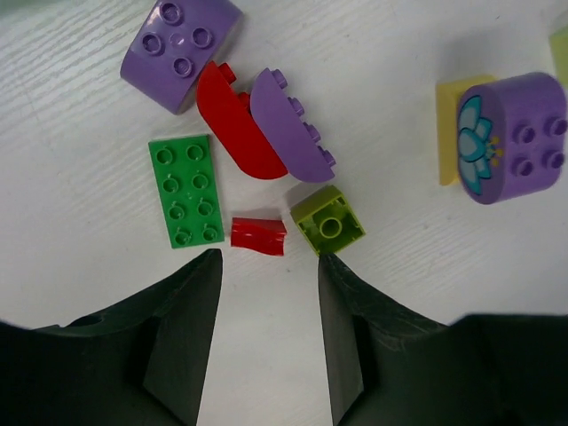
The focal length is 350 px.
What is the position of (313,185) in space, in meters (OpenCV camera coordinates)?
(0.020, -0.020, 0.213)

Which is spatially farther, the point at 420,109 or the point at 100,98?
the point at 420,109

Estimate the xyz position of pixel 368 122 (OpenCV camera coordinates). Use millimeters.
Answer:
(52, -57, 204)

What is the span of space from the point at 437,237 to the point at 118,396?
226 mm

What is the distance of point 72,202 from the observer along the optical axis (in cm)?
19.5

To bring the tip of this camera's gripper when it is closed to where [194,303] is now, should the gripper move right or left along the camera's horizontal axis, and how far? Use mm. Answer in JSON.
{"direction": "left", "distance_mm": 21}

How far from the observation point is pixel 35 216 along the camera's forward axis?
194 millimetres

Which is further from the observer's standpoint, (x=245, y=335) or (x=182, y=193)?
(x=245, y=335)

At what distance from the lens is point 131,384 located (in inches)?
2.51

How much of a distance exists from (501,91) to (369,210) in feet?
0.314

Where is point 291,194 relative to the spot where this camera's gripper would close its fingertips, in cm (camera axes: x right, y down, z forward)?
(1.2, -3.1, 6.4)

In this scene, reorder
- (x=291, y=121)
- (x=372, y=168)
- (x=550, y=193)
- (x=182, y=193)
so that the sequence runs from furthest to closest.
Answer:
1. (x=550, y=193)
2. (x=372, y=168)
3. (x=182, y=193)
4. (x=291, y=121)

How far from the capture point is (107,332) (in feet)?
0.201

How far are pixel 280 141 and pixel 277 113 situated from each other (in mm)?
13

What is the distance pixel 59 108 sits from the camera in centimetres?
17.7

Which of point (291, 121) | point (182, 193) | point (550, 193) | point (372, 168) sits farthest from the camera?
point (550, 193)

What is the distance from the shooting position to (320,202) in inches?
7.82

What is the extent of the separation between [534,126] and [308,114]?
11.0cm

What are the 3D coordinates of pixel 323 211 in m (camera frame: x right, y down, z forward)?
(0.025, -0.004, 0.201)

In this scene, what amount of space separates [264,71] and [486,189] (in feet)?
0.424

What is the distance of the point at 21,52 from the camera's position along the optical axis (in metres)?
0.166

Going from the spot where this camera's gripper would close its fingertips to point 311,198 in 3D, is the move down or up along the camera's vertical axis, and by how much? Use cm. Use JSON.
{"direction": "up", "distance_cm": 2.9}

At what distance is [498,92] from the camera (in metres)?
0.160

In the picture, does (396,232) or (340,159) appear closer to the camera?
(340,159)

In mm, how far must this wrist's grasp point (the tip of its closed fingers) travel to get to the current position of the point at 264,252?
59

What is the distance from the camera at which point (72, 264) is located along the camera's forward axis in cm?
20.7

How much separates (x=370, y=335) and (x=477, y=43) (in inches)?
8.12
